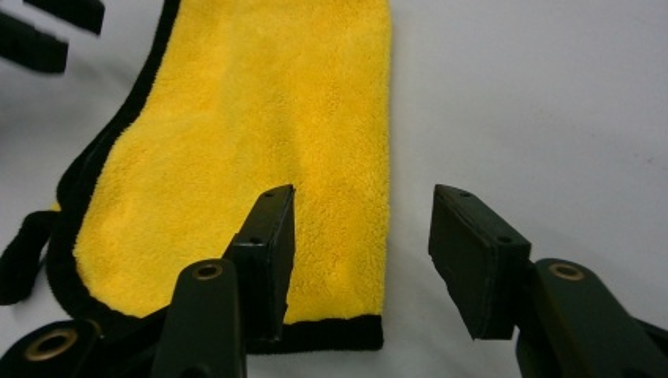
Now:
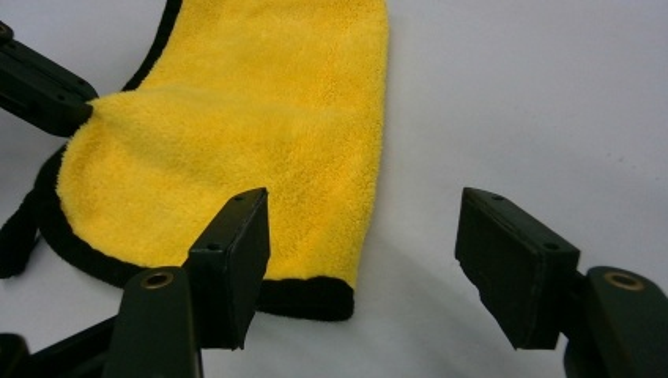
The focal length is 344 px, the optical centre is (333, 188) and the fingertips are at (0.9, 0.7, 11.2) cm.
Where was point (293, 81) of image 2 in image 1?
[293, 89]
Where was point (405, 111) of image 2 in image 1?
[411, 114]
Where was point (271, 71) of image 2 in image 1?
[271, 79]
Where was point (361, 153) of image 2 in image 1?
[373, 170]
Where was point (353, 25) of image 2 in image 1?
[354, 25]
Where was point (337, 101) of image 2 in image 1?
[340, 110]
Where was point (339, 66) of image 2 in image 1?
[340, 71]
